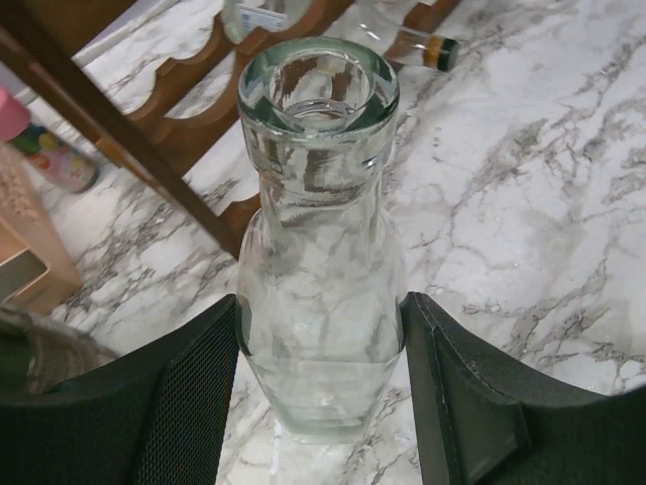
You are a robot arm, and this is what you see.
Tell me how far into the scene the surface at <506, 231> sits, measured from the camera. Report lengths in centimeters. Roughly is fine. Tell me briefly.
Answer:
Roughly 37 cm.
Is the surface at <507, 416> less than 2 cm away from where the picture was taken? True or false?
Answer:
false
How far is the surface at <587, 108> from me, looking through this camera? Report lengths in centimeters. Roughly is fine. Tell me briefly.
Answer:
Around 40 cm.
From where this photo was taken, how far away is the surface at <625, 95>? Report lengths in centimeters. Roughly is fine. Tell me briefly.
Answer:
Approximately 40 cm.
